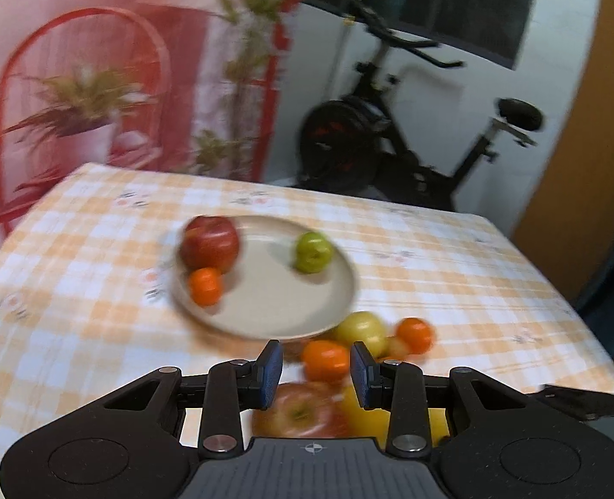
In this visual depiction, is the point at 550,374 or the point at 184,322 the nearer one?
the point at 184,322

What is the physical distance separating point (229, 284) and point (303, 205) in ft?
0.77

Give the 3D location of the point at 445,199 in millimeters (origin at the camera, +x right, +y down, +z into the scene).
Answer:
(562, -210, 1225)

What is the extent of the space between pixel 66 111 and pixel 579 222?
124.9 centimetres

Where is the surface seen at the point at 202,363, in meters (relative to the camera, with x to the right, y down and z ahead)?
(-0.087, 0.093, 0.245)

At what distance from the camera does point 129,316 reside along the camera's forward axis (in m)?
0.26

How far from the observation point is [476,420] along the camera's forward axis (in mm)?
60

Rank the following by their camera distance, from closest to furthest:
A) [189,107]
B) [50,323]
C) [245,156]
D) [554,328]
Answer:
[50,323], [554,328], [189,107], [245,156]

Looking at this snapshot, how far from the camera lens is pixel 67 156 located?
480mm

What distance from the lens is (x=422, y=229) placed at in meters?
0.54

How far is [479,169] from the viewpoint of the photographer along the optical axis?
52.80 inches

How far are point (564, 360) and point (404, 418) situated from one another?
0.44 m

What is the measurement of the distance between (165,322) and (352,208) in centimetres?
37.2

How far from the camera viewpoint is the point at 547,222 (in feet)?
2.45

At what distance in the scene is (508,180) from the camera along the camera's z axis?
4.152 ft

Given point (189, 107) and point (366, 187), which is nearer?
point (189, 107)

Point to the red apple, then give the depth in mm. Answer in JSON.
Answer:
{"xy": [297, 413], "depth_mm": 172}

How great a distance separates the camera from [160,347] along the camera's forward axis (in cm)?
24.7
